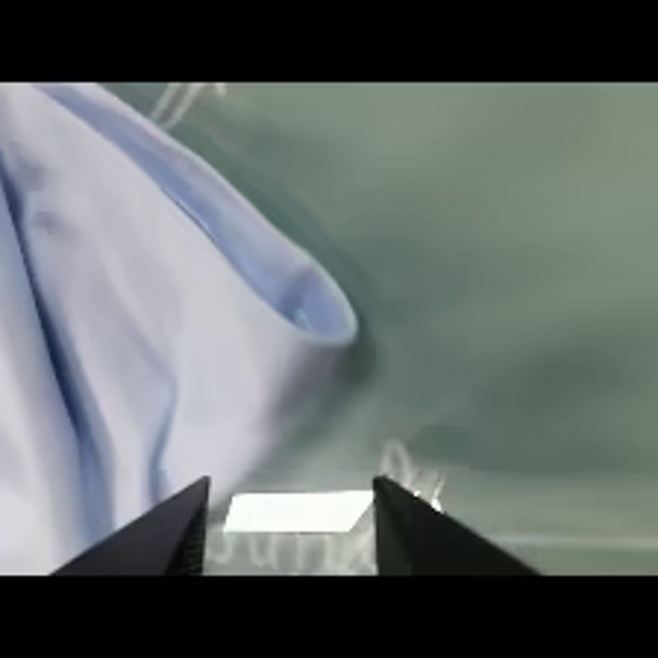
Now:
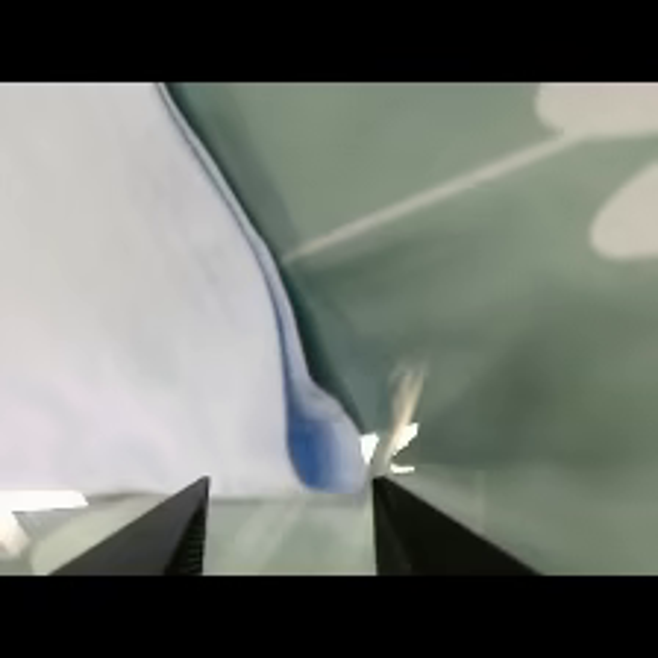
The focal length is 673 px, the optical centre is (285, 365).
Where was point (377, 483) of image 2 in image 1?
on the gripper
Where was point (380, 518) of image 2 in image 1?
on the gripper
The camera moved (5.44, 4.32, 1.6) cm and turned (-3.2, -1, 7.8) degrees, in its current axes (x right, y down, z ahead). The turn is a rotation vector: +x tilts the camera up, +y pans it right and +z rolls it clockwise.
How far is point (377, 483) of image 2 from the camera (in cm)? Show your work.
Same point in image 1: it moves with the camera, so can't triangulate
Depth ≈ 19.1 cm
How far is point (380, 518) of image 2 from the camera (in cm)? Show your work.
Same point in image 1: it moves with the camera, so can't triangulate
Depth ≈ 18.3 cm
